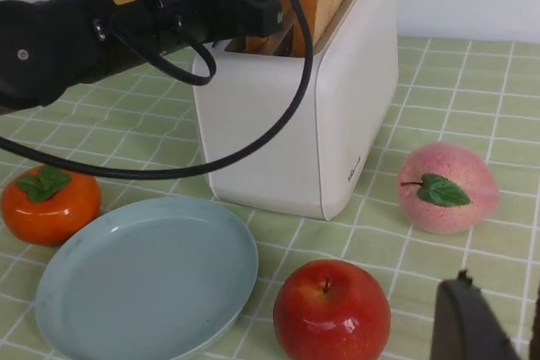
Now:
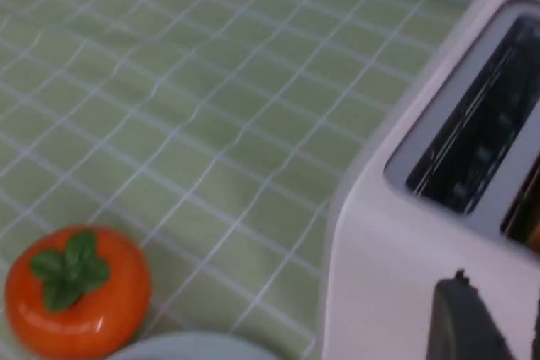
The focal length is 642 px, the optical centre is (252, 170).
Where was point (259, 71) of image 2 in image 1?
[155, 78]
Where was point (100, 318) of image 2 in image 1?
[67, 208]
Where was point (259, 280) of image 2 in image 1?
[173, 185]
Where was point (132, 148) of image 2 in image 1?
[71, 135]
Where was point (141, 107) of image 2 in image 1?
[74, 112]
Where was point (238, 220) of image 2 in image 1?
[153, 158]
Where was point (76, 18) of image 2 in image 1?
hidden
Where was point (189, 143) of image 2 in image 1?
[112, 125]
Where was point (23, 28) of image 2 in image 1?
out of view
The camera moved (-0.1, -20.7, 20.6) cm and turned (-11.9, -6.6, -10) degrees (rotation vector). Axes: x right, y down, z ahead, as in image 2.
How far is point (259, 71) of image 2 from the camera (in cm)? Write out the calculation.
Match in image 1: (155, 78)
Lens distortion: small
With the camera's turn undone = (155, 78) rotated by (11.9, 6.6, 10) degrees = (256, -72)
Disparity in y = -72 − 71 = -143 px
Pixels from centre = -72 − 170 = -242 px
Depth = (focal length × move down − pixels from centre × move ahead) / disparity = (642 × (-20.7) − (-242) × 20.6) / (-143) = (-13289.4 − (-4985.2)) / (-143) = -8304.2 / (-143) = 58.1 cm
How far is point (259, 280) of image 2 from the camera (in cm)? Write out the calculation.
Match in image 1: (173, 185)
Lens distortion: small
With the camera's turn undone = (173, 185) rotated by (11.9, 6.6, 10) degrees = (257, 43)
Disparity in y = 43 − 280 = -237 px
Pixels from centre = 43 − 170 = -127 px
Depth = (focal length × move down − pixels from centre × move ahead) / disparity = (642 × (-20.7) − (-127) × 20.6) / (-237) = (-13289.4 − (-2616.2)) / (-237) = -10673.2 / (-237) = 45.0 cm
